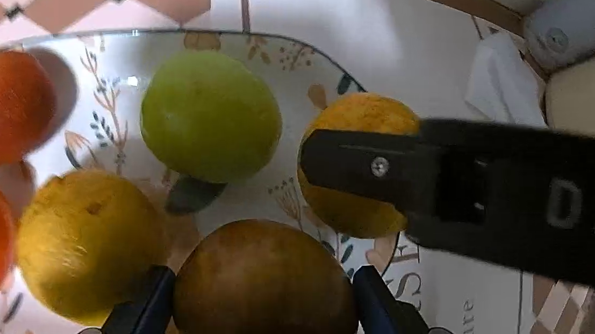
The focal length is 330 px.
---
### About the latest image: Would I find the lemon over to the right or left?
left

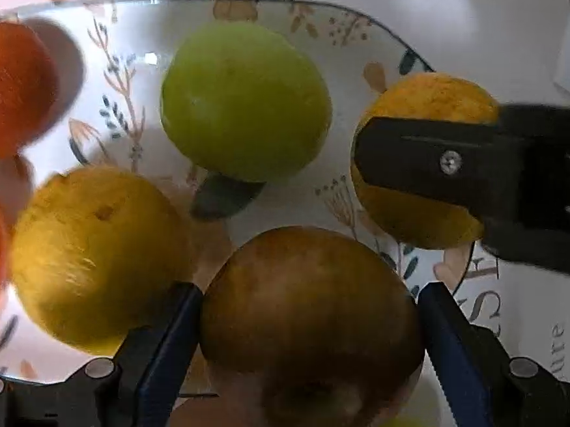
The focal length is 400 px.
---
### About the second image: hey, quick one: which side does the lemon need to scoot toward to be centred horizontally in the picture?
right

